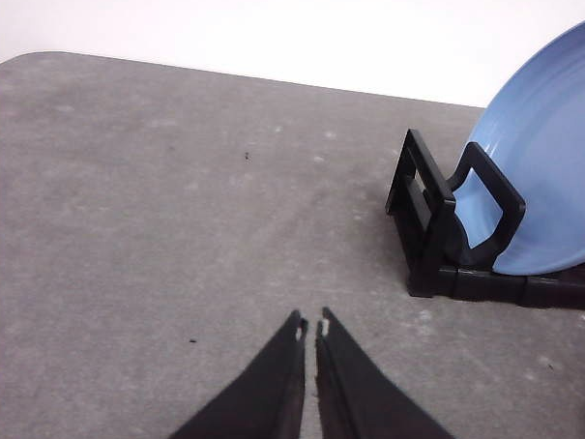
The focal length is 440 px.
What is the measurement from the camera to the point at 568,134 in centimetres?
32.6

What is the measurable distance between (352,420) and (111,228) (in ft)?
0.981

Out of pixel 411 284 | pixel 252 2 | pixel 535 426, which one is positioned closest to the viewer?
pixel 535 426

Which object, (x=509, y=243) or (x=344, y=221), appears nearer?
(x=509, y=243)

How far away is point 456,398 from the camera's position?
0.791 feet

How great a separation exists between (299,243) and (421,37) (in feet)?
1.517

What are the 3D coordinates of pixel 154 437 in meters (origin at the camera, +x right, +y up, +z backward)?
(-0.064, -0.101, -0.207)

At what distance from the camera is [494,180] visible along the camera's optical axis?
31.2 cm

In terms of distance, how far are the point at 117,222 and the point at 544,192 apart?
0.324 meters

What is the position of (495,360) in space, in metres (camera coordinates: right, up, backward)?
(0.125, -0.087, -0.268)

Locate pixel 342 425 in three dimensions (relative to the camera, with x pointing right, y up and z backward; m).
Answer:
(0.009, -0.036, -0.078)

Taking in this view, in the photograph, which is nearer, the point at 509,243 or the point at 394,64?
the point at 509,243

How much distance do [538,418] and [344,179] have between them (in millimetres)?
270

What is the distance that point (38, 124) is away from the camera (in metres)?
0.467

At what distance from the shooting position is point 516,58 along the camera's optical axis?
662mm

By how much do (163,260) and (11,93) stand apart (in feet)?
1.202

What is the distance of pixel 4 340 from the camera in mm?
243

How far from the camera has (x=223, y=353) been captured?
9.84 inches

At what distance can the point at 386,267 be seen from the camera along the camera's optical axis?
0.332 meters

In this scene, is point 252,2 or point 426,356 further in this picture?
point 252,2

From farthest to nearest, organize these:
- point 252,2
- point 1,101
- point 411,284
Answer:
point 252,2 → point 1,101 → point 411,284

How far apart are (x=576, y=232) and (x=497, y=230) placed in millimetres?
48

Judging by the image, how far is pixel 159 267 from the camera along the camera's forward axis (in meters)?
0.304
